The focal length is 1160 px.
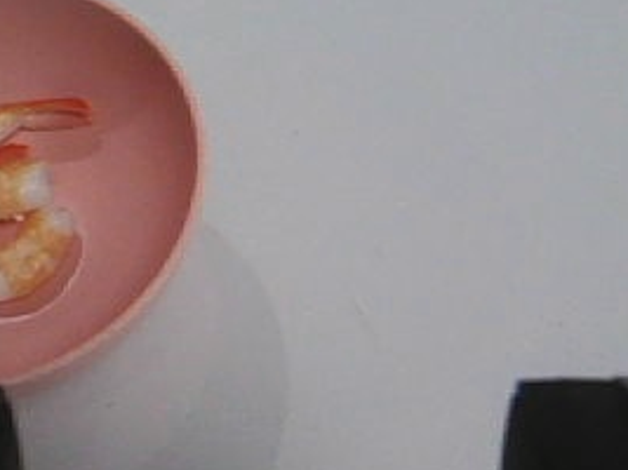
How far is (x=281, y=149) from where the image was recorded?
390mm

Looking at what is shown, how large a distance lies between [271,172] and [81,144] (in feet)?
0.210

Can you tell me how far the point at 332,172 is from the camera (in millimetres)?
387

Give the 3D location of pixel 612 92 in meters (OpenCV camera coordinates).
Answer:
(0.103, -0.050, 0.408)

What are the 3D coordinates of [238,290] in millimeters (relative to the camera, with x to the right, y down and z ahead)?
(-24, 17, 367)

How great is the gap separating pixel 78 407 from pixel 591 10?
229 millimetres

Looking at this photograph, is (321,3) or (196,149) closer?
(196,149)

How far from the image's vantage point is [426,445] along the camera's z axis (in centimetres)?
35.0

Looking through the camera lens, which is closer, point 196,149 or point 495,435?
point 196,149

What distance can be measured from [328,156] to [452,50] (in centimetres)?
6.4

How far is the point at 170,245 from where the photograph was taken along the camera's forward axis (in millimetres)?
316

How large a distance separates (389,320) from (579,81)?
0.115 metres

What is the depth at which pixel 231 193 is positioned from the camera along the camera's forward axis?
1.250ft

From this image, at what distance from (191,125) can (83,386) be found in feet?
0.290

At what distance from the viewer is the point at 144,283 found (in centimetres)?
31.8

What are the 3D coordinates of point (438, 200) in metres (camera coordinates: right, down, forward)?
(0.041, -0.011, 0.385)

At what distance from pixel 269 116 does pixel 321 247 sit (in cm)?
5.2

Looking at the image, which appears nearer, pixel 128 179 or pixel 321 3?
pixel 128 179

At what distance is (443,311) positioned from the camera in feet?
1.208

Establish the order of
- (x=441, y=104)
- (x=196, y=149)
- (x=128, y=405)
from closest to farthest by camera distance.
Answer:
(x=196, y=149)
(x=128, y=405)
(x=441, y=104)

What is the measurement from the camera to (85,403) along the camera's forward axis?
1.146ft

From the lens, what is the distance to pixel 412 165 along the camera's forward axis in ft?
1.279

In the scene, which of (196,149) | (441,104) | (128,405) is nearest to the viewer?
(196,149)
